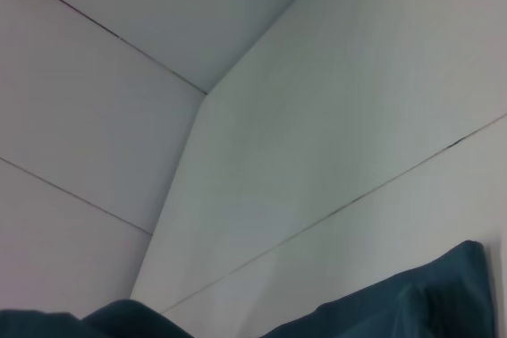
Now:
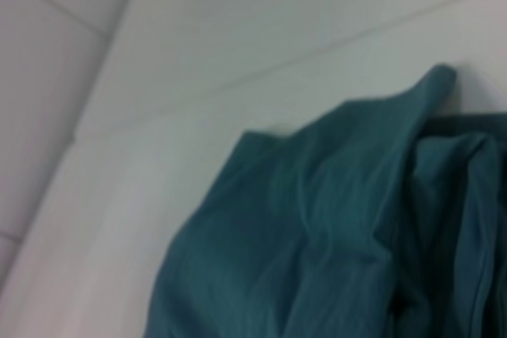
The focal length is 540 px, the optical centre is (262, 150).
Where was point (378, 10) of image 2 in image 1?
[370, 178]
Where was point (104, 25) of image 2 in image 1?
[148, 224]
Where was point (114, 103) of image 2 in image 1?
[157, 294]
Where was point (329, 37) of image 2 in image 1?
[334, 206]
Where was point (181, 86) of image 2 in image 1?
[214, 269]
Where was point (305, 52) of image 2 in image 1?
[315, 222]
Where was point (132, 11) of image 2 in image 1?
[173, 208]
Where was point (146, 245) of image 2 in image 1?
out of view
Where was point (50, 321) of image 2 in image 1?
out of view
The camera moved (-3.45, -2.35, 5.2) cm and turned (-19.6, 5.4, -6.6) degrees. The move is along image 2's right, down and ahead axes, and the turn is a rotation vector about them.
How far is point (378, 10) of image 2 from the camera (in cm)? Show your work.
Match in image 1: (370, 178)
Lens distortion: small
Without the rotation = (370, 178) rotated by (19.6, -5.4, 6.6) degrees = (328, 0)
Shift in x = 328 − 378 = -50 px
Pixels from centre = 328 − 262 = 66 px
Depth = (focal length × move right − pixels from centre × move ahead) / shift = (540 × (-3.45) − 66 × 5.2) / (-50) = (-1863 − 343.2) / (-50) = -2206.2 / (-50) = 44.1 cm
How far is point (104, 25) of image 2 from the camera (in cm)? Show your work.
Match in image 1: (148, 224)
Lens distortion: small
Without the rotation = (148, 224) rotated by (19.6, -5.4, 6.6) degrees = (94, 20)
Shift in x = 94 − 104 = -10 px
Pixels from centre = 94 − 262 = -168 px
Depth = (focal length × move right − pixels from centre × move ahead) / shift = (540 × (-3.45) − (-168) × 5.2) / (-10) = (-1863 − (-873.6)) / (-10) = -989.4 / (-10) = 98.9 cm
